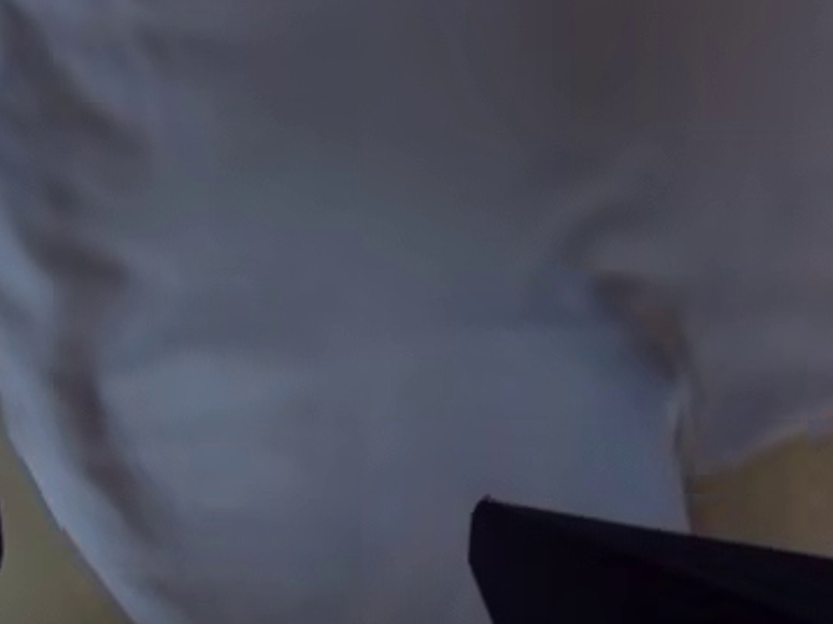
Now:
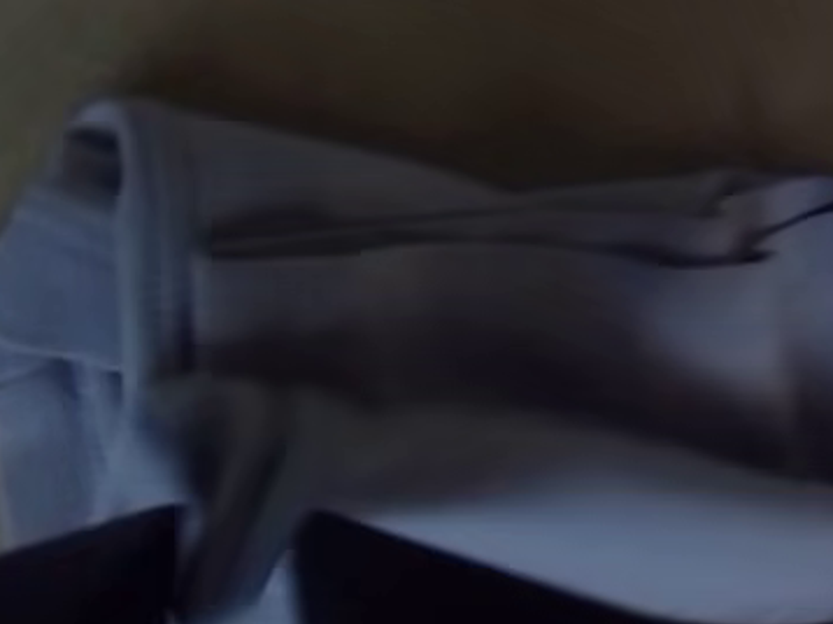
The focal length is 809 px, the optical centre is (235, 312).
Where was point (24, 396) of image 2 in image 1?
out of view
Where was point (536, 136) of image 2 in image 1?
out of view
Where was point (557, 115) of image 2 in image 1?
out of view
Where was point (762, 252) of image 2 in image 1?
out of view
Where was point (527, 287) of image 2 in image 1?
out of view
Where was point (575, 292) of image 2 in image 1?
out of view
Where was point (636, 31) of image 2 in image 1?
out of view
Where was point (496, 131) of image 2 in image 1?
out of view
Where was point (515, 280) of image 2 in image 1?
out of view
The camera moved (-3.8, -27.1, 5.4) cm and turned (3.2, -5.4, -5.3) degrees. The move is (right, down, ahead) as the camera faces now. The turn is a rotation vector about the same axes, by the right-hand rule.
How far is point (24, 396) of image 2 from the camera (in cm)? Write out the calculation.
Same point in image 1: out of view, so can't triangulate
Depth: about 13.7 cm
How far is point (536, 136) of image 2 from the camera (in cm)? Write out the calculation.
Same point in image 1: out of view, so can't triangulate
Depth: about 16.3 cm
